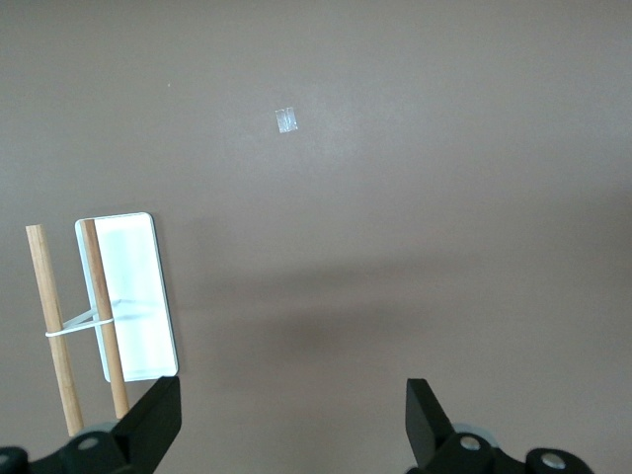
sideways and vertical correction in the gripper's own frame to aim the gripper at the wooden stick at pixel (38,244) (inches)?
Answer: The gripper should go 11.2 in left and 1.5 in up.
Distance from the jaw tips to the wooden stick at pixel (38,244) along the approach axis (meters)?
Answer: 0.236 m from the fingertips.
